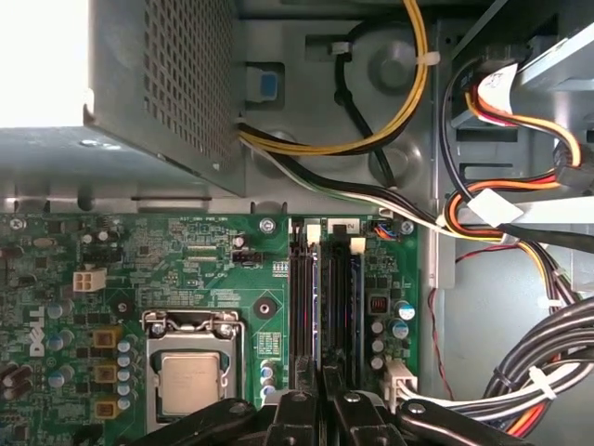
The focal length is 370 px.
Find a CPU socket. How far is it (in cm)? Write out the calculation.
Location: (190, 367)
Opposite edges: (146, 371), (245, 367)
Apparent span = sqrt((245 - 146)**2 + (371 - 367)**2) = 99 px
Actual span ~ 5.1 cm
Distance = focal length * actual span / apparent span = 370 * 5.1 / 99 = 19.1 cm
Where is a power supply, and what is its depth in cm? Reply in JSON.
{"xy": [157, 94], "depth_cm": 7.6}
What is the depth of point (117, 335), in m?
0.187
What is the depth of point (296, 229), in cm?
18.5
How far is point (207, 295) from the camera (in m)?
0.192
